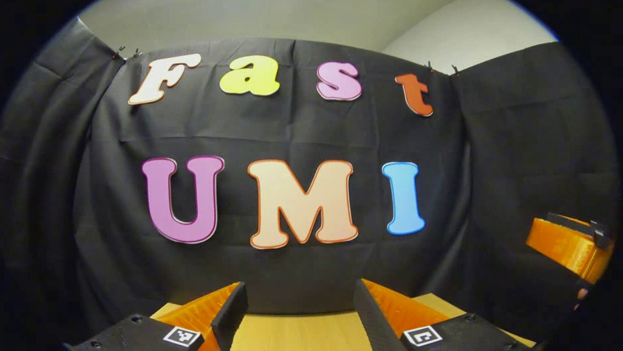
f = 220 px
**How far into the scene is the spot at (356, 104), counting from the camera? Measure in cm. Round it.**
Measured from the camera, the spot at (356, 104) is 75 centimeters away.

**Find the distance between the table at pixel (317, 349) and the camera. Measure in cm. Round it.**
The range from the camera to the table at pixel (317, 349) is 38 centimeters.

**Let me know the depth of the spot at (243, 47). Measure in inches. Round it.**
Relative to the camera, the spot at (243, 47) sits at a depth of 28 inches.

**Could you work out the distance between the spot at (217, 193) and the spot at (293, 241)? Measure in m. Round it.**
The actual distance between the spot at (217, 193) and the spot at (293, 241) is close to 0.28 meters.

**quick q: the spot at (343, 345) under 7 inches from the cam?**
Nope.

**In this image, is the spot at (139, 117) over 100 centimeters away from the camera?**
Nope.

